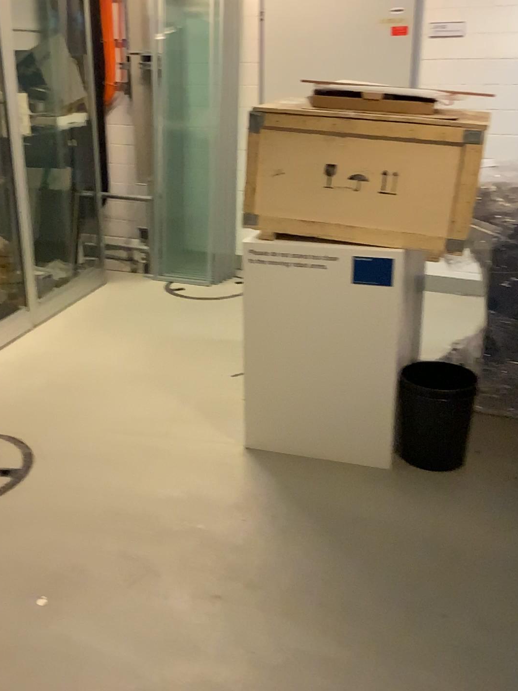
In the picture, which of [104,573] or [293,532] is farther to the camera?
[293,532]

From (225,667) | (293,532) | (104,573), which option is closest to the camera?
(225,667)

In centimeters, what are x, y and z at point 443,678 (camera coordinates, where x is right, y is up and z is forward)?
(47, -85, 205)

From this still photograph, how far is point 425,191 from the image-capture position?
270cm

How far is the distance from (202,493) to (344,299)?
2.90 feet

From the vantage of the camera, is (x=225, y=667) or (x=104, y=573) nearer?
(x=225, y=667)

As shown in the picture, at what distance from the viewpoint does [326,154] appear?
2764mm

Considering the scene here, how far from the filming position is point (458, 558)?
2516 millimetres

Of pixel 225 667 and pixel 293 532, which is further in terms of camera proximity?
pixel 293 532

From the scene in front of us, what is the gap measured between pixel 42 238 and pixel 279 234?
248 cm

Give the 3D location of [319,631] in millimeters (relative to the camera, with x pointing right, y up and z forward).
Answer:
(167, -795, 2206)

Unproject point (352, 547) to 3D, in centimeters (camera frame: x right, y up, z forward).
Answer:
(30, -66, 257)

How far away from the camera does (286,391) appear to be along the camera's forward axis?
3078 millimetres

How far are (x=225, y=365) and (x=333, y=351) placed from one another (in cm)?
117

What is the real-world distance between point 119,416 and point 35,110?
2151 millimetres

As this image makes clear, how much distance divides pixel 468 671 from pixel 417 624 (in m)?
0.20

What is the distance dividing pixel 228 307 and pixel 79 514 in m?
2.41

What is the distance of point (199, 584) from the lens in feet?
7.86

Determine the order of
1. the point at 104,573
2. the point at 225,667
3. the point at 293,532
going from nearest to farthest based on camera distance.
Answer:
the point at 225,667, the point at 104,573, the point at 293,532

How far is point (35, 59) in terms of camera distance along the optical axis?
14.8 ft

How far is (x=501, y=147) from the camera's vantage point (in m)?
4.85

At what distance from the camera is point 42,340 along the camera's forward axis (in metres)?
4.36

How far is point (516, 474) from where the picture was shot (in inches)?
118
